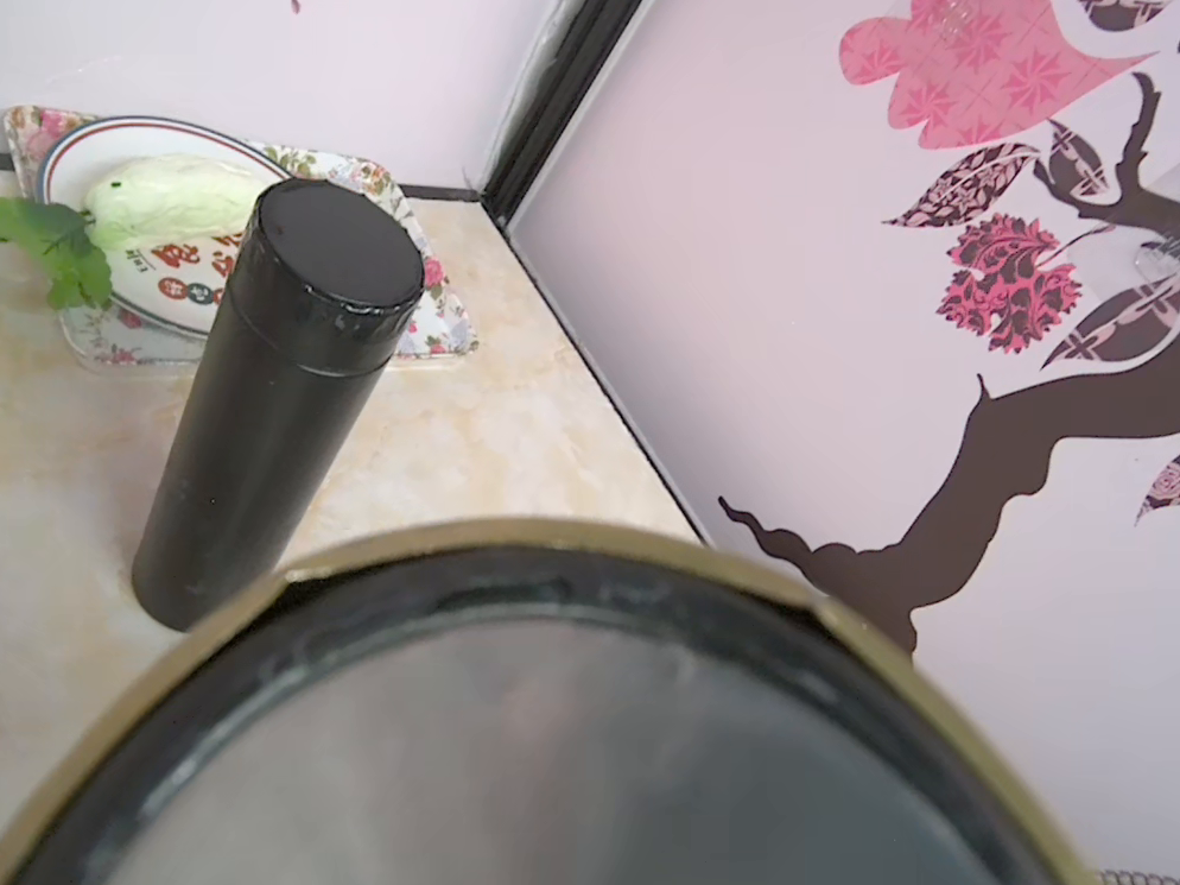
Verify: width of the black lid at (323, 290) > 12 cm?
nope
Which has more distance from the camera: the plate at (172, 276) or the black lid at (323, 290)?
plate
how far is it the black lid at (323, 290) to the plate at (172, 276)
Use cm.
31
